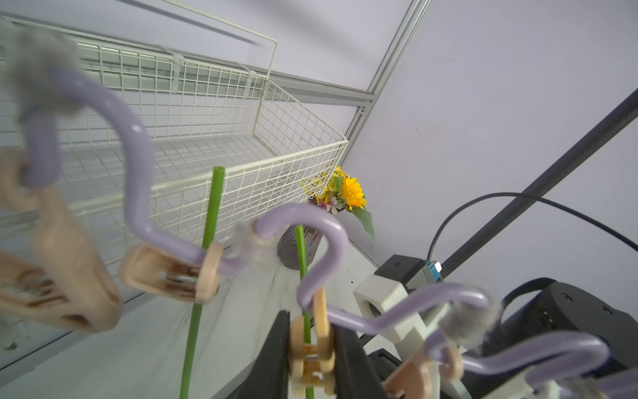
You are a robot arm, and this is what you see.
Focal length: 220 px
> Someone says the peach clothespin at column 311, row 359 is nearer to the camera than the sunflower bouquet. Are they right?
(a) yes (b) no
(a)
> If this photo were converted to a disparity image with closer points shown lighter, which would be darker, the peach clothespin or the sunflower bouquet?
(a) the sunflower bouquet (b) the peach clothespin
(a)
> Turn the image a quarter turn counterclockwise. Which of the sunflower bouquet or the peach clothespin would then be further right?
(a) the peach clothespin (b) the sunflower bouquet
(a)
